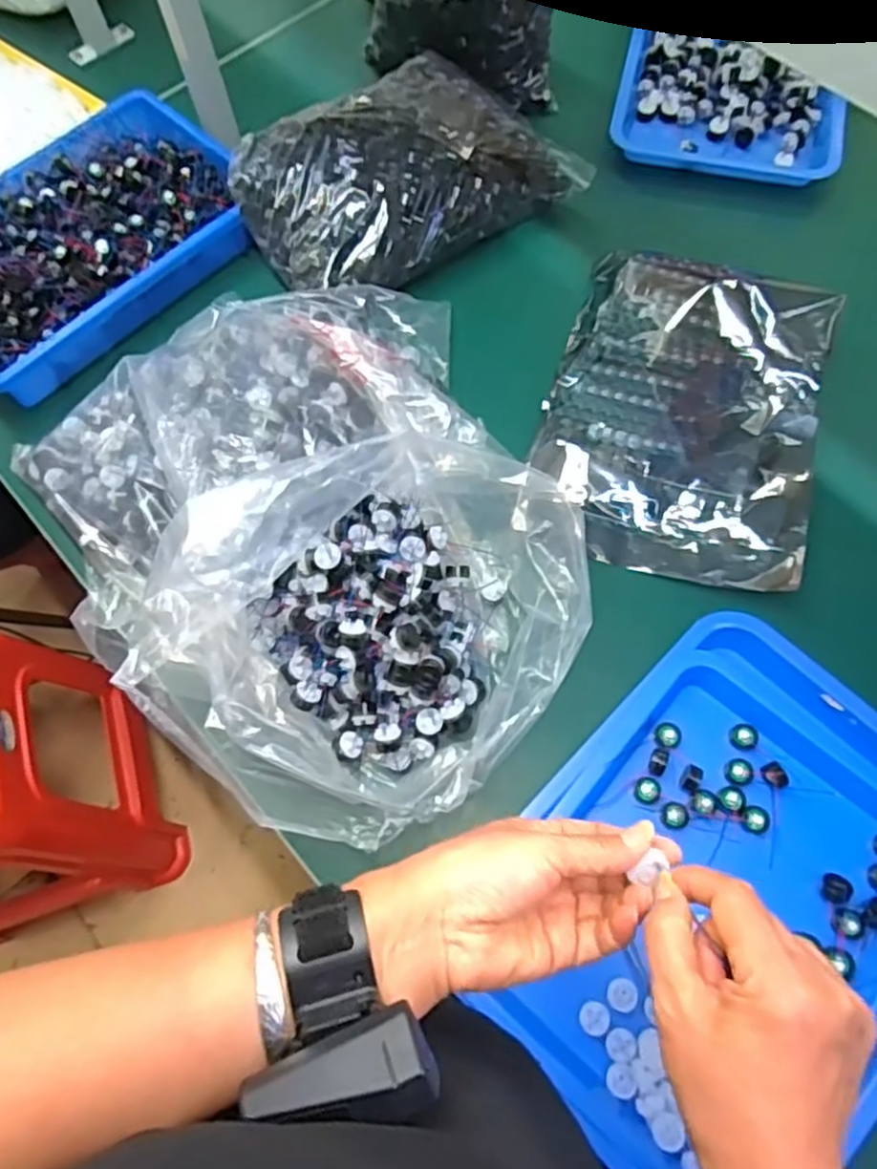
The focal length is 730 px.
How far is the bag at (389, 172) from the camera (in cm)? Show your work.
Edge pixels: (257, 246), (521, 115)
Physical size ≈ 32.0 cm
Size in pixels = √((521 − 257)² + (246 − 115)²) = 295 px
Depth = focal length × physical size ÷ size in pixels = 730 × 32.0 ÷ 295 = 79.2 cm
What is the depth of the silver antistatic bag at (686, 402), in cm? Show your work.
Edge pixels: (711, 265), (652, 574)
Physical size ≈ 30.0 cm
Size in pixels = √((711 − 652)² + (574 − 265)²) = 315 px
Depth = focal length × physical size ÷ size in pixels = 730 × 30.0 ÷ 315 = 69.5 cm
